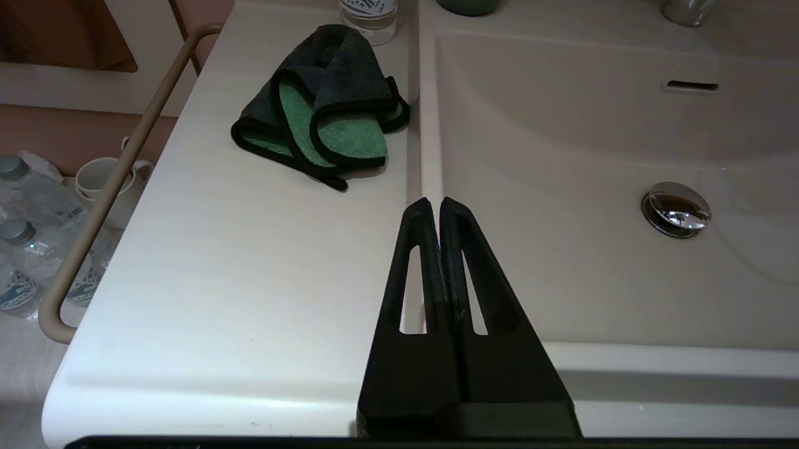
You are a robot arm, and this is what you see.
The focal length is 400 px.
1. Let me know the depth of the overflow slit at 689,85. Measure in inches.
It's 17.4 inches away.
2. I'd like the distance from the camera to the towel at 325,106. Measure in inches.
It's 13.4 inches away.
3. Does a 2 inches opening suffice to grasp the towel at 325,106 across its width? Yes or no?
no
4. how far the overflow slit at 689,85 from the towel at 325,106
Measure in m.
It comes to 0.403 metres.
